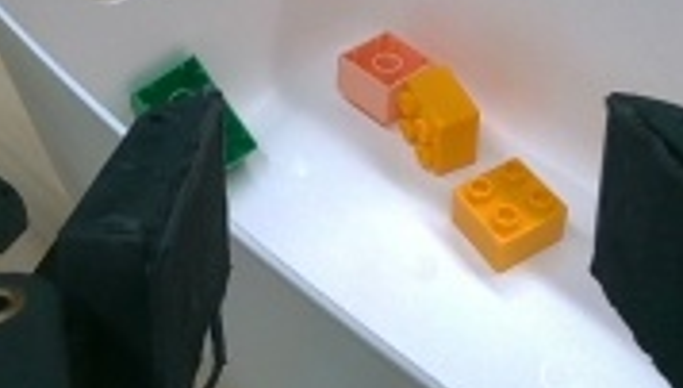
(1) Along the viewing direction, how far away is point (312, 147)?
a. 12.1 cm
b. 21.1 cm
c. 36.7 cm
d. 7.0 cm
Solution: c. 36.7 cm
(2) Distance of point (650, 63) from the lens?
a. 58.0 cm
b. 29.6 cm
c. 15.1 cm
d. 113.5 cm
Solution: b. 29.6 cm
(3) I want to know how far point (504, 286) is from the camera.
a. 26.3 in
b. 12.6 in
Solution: b. 12.6 in
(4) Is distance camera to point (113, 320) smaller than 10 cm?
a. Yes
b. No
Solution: a. Yes
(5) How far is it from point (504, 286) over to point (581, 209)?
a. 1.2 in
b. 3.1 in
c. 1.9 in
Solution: c. 1.9 in
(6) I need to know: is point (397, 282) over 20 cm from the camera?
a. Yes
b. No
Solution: a. Yes
